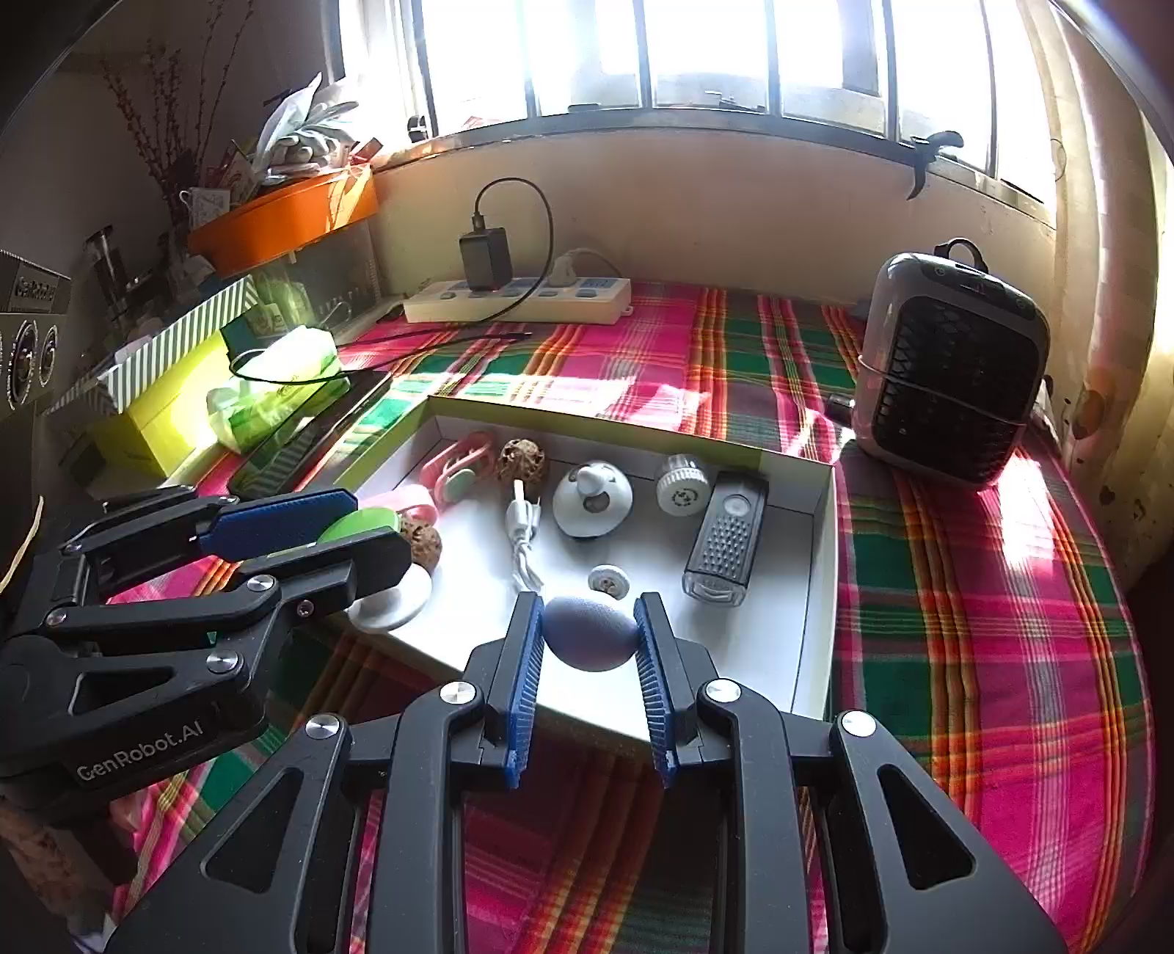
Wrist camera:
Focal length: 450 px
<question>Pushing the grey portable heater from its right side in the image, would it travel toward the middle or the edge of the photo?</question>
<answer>The middle.</answer>
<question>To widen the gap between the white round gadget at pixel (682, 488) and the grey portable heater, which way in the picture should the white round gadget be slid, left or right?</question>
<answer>Left.</answer>
